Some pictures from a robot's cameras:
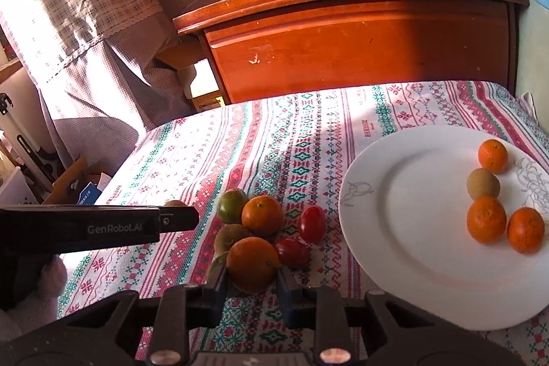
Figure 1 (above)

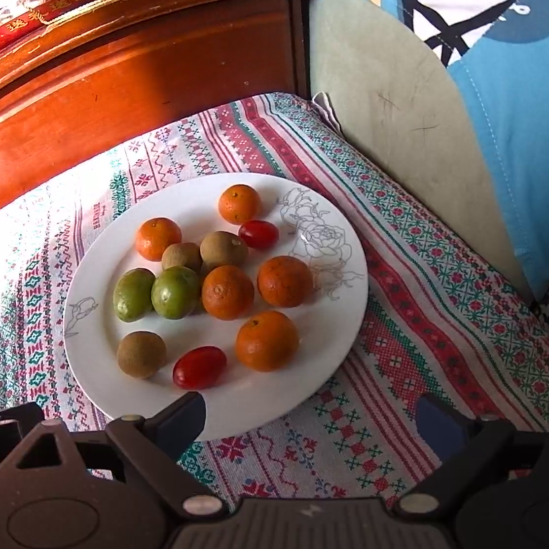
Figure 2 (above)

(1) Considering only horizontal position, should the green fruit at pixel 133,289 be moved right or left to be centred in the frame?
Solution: right
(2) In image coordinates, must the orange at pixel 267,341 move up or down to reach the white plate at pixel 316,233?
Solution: up
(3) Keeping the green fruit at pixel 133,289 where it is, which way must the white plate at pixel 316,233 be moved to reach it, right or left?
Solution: left
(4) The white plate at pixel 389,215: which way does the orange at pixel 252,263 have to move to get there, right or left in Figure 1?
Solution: right
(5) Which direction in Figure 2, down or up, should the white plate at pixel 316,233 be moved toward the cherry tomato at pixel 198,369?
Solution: down
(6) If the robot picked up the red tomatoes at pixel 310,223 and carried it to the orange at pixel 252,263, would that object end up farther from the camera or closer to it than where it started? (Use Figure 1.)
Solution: closer
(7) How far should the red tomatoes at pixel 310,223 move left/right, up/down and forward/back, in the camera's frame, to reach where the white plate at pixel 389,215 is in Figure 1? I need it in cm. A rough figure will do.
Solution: right: 6 cm, then up: 1 cm, then back: 1 cm
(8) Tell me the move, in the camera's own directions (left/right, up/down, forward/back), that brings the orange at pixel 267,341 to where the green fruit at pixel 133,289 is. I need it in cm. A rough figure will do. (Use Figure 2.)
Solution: left: 9 cm, then up: 3 cm, then forward: 2 cm
